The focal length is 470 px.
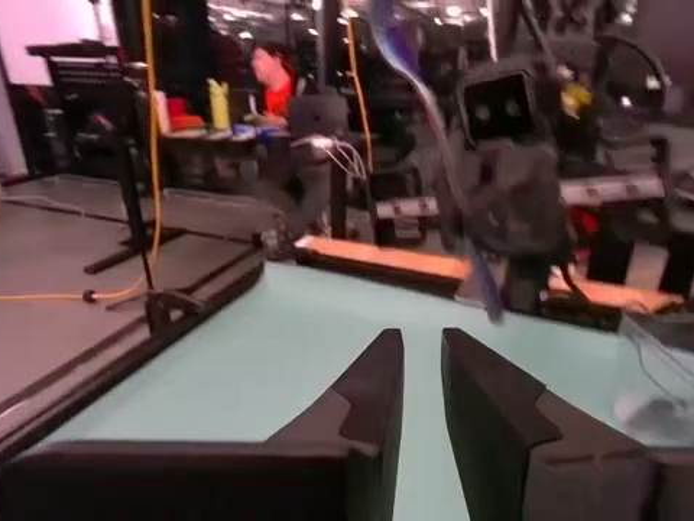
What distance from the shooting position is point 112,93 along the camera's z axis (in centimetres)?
212.1

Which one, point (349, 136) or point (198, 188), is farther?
point (198, 188)

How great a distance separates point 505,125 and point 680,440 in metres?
0.323

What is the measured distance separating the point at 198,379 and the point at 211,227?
3.044m

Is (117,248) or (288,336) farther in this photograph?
(117,248)

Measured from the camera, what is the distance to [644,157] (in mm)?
256

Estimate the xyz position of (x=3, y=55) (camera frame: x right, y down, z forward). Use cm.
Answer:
(-272.5, -162.7, 387.9)

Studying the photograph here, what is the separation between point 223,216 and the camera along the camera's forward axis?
362.5 centimetres

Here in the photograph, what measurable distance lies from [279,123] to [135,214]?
1.075 meters

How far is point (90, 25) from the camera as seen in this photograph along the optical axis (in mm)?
2127

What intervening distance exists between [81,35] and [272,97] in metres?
0.879

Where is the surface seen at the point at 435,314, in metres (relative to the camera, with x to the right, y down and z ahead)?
(0.114, 0.069, 0.592)

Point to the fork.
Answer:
(407,58)

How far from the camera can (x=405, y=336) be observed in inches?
21.68

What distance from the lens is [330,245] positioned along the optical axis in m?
0.806

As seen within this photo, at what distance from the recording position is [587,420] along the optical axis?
63mm

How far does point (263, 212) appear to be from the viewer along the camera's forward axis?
3671 millimetres

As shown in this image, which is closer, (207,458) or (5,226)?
(207,458)
